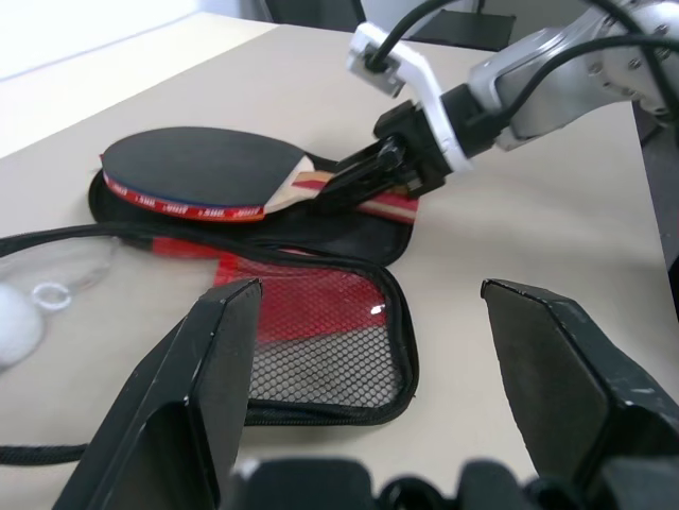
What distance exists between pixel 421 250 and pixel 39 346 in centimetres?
25.7

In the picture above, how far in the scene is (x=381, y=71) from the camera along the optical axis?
0.900 feet

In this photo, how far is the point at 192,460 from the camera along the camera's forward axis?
6.3 cm

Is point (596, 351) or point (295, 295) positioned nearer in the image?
point (596, 351)

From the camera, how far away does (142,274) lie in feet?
0.920

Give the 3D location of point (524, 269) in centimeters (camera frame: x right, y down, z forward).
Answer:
(13.8, 0.8, 30.9)

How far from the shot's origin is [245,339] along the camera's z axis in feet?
0.281

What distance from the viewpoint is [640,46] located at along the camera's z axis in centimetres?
22.3

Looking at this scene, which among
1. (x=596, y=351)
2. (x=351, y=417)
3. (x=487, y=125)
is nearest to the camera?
(x=596, y=351)

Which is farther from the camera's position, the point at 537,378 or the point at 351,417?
the point at 351,417

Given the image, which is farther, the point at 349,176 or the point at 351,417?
the point at 349,176

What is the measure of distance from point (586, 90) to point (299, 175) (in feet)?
0.667

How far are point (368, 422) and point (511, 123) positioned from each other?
0.692ft

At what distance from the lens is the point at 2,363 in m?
0.226

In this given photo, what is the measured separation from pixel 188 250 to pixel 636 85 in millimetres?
295

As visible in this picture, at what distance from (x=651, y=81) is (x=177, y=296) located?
30.7 cm

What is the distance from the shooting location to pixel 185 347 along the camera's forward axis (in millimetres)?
67

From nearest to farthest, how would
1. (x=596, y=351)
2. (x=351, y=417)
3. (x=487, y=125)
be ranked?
1. (x=596, y=351)
2. (x=351, y=417)
3. (x=487, y=125)

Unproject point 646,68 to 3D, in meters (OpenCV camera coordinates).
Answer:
(0.170, -0.105, 0.228)

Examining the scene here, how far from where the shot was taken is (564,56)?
0.238 meters

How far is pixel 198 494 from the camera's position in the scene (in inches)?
2.56

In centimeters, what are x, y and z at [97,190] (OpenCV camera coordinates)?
(-19.3, -5.4, 33.0)

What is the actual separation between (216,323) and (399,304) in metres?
0.192
